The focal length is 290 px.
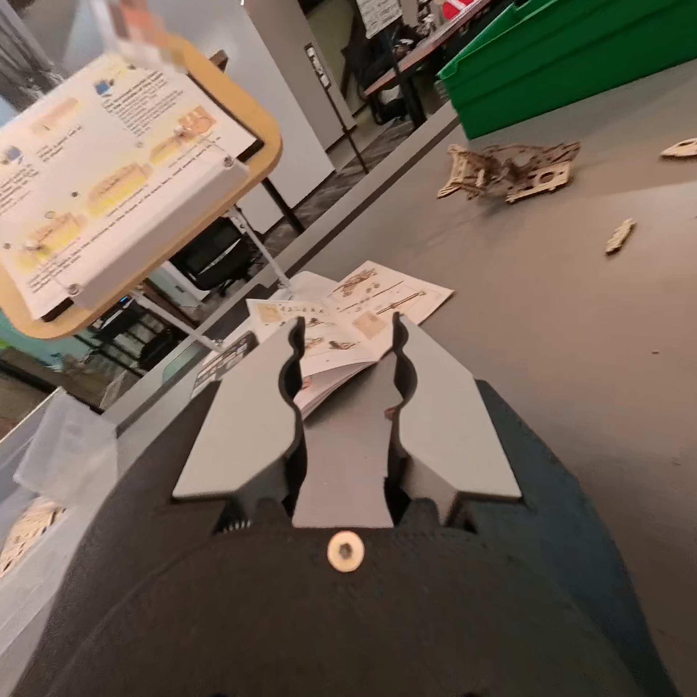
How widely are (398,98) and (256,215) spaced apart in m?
2.508

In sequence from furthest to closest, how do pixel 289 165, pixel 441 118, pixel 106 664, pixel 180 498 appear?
pixel 289 165 → pixel 441 118 → pixel 180 498 → pixel 106 664

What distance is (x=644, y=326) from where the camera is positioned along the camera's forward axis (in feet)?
0.505

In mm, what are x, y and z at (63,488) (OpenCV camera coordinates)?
(-277, 136, 284)

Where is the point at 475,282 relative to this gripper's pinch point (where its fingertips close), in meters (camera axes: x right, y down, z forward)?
(0.107, -0.040, 0.097)

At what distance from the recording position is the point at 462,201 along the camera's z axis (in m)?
0.354

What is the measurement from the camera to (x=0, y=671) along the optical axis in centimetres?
25.6

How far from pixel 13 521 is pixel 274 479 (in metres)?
0.672

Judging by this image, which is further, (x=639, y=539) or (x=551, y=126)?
(x=551, y=126)

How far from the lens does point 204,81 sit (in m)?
0.334

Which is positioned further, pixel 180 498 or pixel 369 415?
pixel 369 415

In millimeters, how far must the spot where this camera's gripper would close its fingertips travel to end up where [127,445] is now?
459

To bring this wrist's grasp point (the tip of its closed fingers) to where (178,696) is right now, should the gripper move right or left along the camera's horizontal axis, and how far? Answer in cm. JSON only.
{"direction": "left", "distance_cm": 2.1}

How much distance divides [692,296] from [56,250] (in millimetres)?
509

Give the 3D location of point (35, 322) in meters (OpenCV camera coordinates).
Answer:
(-0.312, -0.026, 0.292)

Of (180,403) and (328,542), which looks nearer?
(328,542)

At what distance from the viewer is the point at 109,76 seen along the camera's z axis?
34.0 centimetres

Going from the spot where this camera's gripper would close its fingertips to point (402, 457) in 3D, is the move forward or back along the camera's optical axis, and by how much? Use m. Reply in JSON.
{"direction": "back", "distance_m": 0.082}

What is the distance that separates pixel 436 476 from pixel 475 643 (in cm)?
2.7

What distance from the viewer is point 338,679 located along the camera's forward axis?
0.037m

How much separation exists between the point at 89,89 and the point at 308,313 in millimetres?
362

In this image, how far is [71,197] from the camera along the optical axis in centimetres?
31.4

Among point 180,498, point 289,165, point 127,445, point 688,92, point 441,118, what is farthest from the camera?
point 289,165

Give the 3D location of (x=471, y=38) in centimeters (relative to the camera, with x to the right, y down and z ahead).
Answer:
(78.2, -197.1, 186.0)

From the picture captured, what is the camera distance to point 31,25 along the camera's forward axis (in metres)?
2.690

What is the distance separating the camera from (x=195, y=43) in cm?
334.8

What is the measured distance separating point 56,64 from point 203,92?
450.9 centimetres
